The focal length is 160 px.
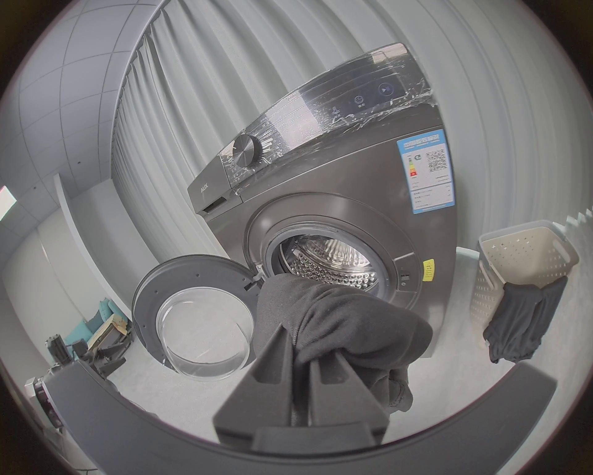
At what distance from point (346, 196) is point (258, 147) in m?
0.173

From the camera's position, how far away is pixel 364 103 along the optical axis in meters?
0.159

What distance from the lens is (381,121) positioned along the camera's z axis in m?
0.166

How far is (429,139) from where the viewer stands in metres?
0.152

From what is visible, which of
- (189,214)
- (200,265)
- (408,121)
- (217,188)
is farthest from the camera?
(189,214)

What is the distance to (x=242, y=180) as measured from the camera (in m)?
0.303

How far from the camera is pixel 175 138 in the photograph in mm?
959

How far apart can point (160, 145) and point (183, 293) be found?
155.2 cm

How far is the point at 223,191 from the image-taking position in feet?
1.123

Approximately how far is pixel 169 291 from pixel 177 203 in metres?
1.437

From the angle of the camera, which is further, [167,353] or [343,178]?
[167,353]

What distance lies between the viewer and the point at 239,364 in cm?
40.9

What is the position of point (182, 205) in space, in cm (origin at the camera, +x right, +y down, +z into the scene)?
(-113.1, -31.3, 135.2)

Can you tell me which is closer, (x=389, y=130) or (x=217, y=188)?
(x=389, y=130)

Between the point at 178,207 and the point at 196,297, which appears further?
the point at 178,207

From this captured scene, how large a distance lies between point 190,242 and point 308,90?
197.3 centimetres

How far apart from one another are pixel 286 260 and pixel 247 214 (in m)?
0.233

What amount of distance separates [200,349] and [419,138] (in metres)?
0.730

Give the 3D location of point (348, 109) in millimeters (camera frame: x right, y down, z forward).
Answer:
(67, -168, 170)

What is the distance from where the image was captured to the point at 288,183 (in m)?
0.277

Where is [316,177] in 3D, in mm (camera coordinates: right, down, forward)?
(31, -97, 251)

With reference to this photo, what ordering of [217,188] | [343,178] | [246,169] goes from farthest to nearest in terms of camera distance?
[217,188], [246,169], [343,178]

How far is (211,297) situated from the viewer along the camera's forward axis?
0.406m
